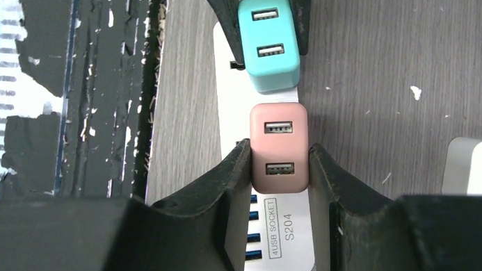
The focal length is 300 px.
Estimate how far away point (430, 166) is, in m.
0.212
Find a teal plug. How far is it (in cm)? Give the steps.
Location: (266, 18)
Edges: (242, 47), (296, 39)
Apparent size = √((296 - 242)² + (47 - 39)²) = 55 px
Actual size ≈ 2.5 cm
Distance = focal length × actual size / apparent size = 300 × 2.5 / 55 = 13.6 cm
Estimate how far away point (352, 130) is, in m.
0.216
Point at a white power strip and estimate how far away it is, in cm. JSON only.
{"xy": [279, 232], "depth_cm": 17.5}
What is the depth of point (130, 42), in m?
0.230
